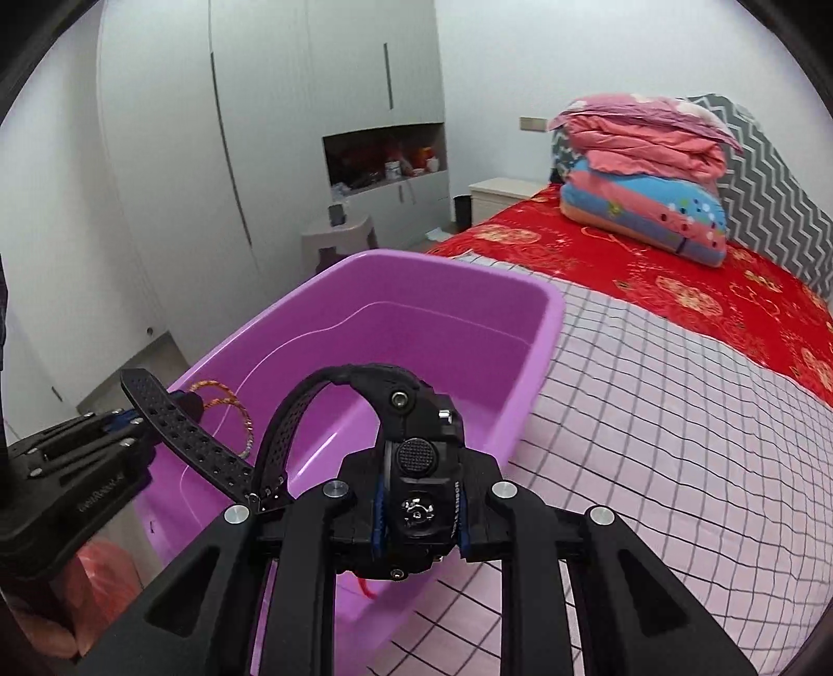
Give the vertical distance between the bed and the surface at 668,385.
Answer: about 0 mm
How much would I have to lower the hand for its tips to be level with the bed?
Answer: about 214 mm
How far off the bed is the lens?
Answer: about 327 mm
